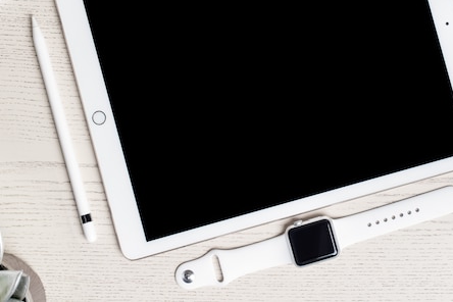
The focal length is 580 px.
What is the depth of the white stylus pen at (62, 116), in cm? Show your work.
Edges: (32, 14), (91, 242)
Actual size across the line of sight ≈ 23.2 cm
Size in pixels = √((91 − 32)² + (242 − 14)²) = 236 px
Depth = focal length × actual size / size in pixels = 580 × 23.2 / 236 = 57.0 cm
